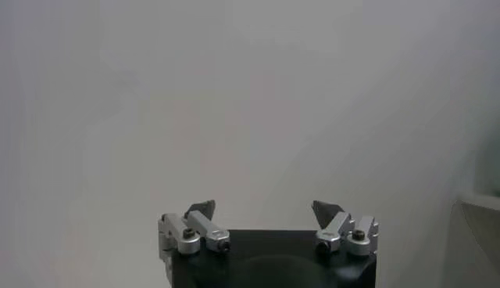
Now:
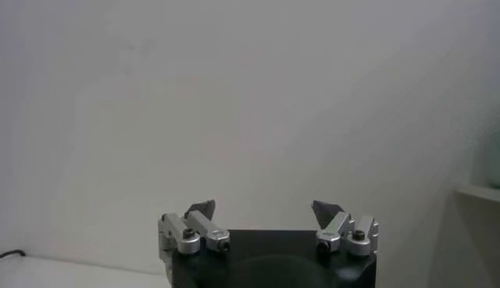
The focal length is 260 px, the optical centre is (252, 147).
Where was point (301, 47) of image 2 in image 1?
[291, 70]
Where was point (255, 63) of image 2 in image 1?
[247, 90]
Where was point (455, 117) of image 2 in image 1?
[451, 128]
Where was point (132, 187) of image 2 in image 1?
[132, 223]
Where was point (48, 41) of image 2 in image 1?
[39, 83]
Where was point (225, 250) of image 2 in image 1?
on the gripper
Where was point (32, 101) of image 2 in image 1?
[26, 143]
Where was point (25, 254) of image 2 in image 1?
out of view
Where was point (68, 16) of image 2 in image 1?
[58, 57]
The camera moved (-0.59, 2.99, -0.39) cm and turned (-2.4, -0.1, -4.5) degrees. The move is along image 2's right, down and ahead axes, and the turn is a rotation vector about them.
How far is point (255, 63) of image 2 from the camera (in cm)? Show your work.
Same point in image 1: (247, 90)
Lens distortion: small
Corrected for the turn = (247, 90) rotated by (2.4, 0.1, 4.5) degrees = (252, 78)
Shift in y = 78 − 63 = 15 px
Pixels from centre = 78 − 147 = -69 px
Depth = (focal length × move down − pixels from centre × move ahead) / shift = (260 × 2.99 − (-69) × (-0.39)) / 15 = (777.4 − 26.91) / 15 = 750.49 / 15 = 50.0 cm
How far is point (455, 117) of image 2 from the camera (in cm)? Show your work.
Same point in image 1: (451, 128)
Lens distortion: small
Corrected for the turn = (451, 128) rotated by (2.4, 0.1, 4.5) degrees = (454, 133)
Shift in y = 133 − 117 = 16 px
Pixels from centre = 133 − 147 = -14 px
Depth = (focal length × move down − pixels from centre × move ahead) / shift = (260 × 2.99 − (-14) × (-0.39)) / 16 = (777.4 − 5.46) / 16 = 771.94 / 16 = 48.2 cm
